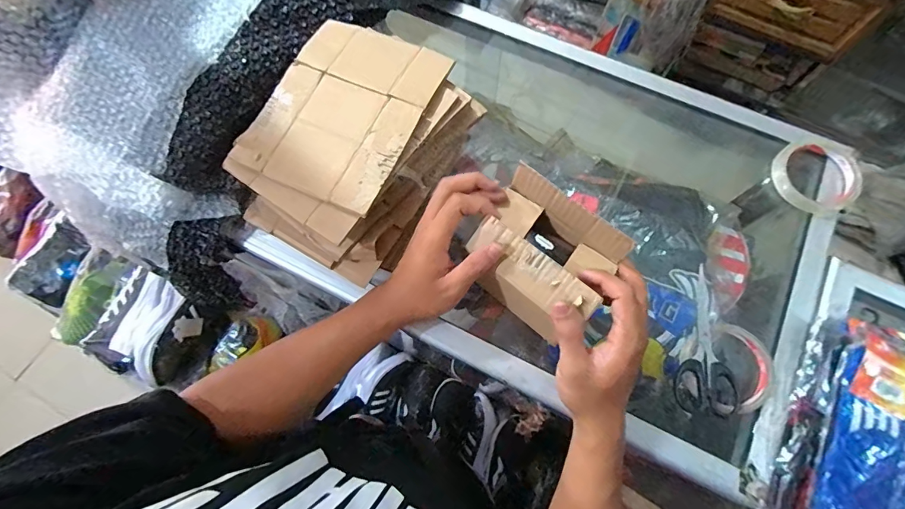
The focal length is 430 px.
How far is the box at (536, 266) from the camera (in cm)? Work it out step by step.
Edge pixels: (484, 219), (601, 302)
Real size across the line of sight ≈ 13.3 cm
Size in pixels = √((601 - 484)² + (302 - 219)²) = 143 px
Depth = focal length · real size / size in pixels = 430 · 13.3 / 143 = 40.0 cm
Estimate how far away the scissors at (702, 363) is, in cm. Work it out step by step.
Edge pixels: (698, 269), (737, 408)
Real size across the line of sight ≈ 14.9 cm
Size in pixels = √((737 - 698)² + (408 - 269)²) = 144 px
Depth = focal length · real size / size in pixels = 430 · 14.9 / 144 = 44.5 cm
